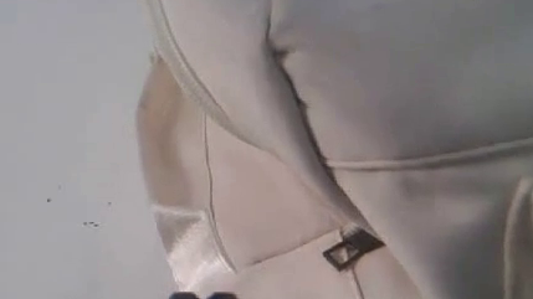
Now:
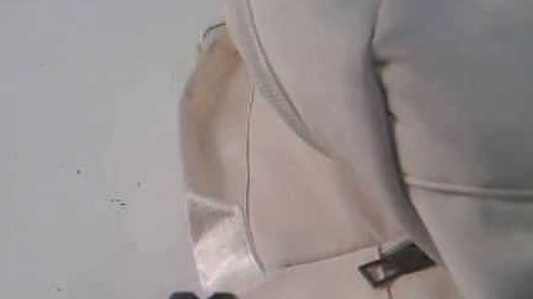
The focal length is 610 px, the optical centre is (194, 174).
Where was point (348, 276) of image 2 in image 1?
[315, 263]
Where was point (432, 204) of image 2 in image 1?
[357, 183]
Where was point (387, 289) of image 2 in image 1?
[351, 271]
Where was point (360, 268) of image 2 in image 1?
[325, 254]
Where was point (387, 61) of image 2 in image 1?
[286, 50]
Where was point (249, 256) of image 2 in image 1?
[219, 258]
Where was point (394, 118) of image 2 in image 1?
[304, 105]
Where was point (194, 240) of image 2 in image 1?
[167, 251]
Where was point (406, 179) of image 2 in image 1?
[328, 162]
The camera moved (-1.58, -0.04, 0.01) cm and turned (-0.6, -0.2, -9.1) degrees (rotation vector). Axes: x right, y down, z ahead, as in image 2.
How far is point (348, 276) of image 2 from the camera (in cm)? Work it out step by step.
Same point in image 1: (315, 263)
Lens distortion: small
With the camera's turn undone = (315, 263) rotated by (0.6, 0.2, 9.1) degrees = (302, 275)
Parallax in x = 302 - 348 = -46 px
Pixels from centre = 302 - 194 = 108 px
Depth = (focal length * move right - pixels from centre * move ahead) / parallax = (610 * (-1.58) - 108 * 0.01) / (-46) = (-963.8 - 1.08) / (-46) = -964.88 / (-46) = 21.0 cm
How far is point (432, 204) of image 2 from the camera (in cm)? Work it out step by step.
Same point in image 1: (357, 183)
Lens distortion: small
With the camera's turn undone = (357, 183) rotated by (0.6, 0.2, 9.1) degrees = (356, 202)
Parallax in x = 356 - 432 = -76 px
Pixels from centre = 356 - 194 = 162 px
Depth = (focal length * move right - pixels from centre * move ahead) / parallax = (610 * (-1.58) - 162 * 0.01) / (-76) = (-963.8 - 1.62) / (-76) = -965.42 / (-76) = 12.7 cm
